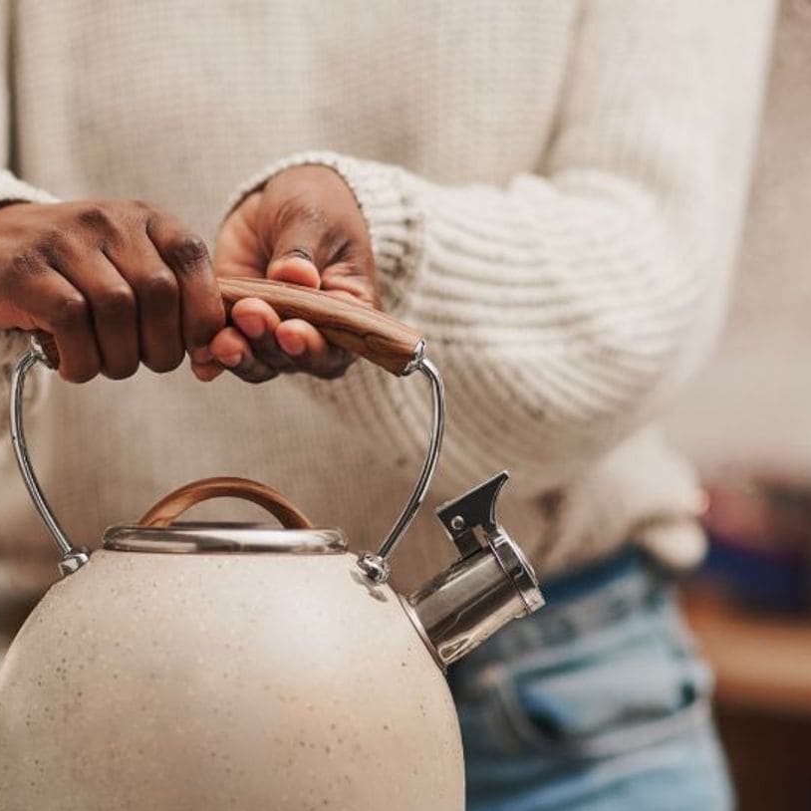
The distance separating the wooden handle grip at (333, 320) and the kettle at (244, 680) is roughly 6.0 inches.
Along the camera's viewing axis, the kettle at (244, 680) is 40.2 inches out.
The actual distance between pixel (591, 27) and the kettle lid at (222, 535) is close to 20.0 inches.
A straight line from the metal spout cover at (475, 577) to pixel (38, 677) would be 7.5 inches long.
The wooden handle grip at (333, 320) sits 42.1 inches from the camera.
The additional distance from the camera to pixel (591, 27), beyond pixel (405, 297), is 7.4 inches.
